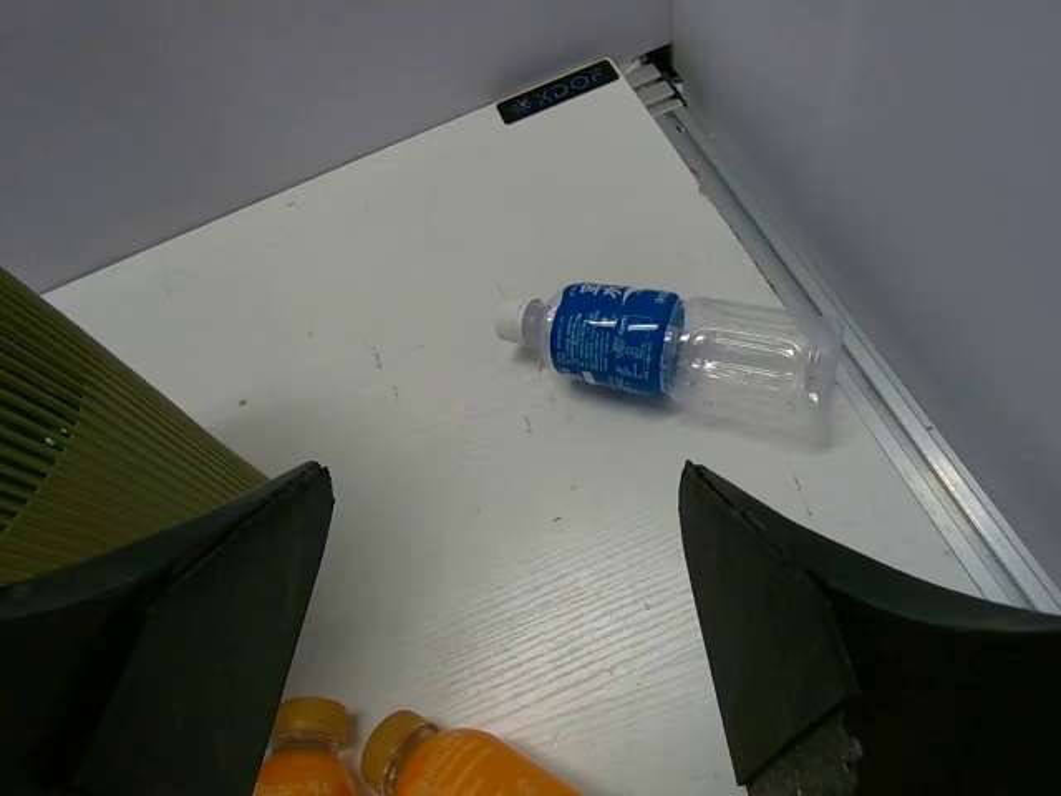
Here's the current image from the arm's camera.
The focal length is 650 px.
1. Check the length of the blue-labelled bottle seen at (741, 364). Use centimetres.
21.7 cm.
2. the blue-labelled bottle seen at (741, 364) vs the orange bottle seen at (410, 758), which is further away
The blue-labelled bottle.
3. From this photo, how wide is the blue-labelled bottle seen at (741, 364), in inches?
2.4 in.
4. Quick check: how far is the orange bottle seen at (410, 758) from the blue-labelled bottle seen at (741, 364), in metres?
0.297 m.
